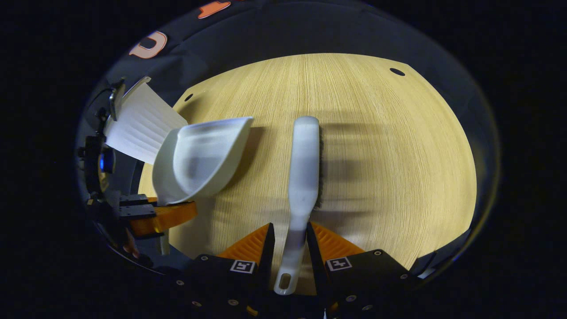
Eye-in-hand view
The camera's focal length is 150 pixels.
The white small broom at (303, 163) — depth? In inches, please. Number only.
6.4
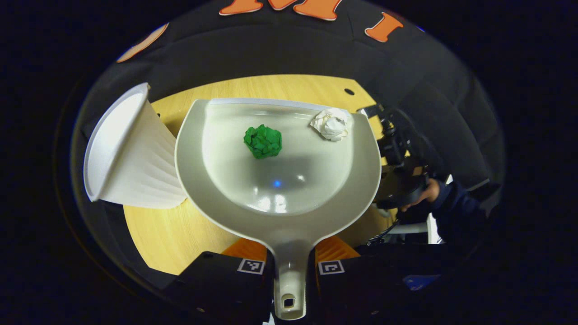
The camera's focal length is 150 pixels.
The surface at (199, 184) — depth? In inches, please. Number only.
4.5
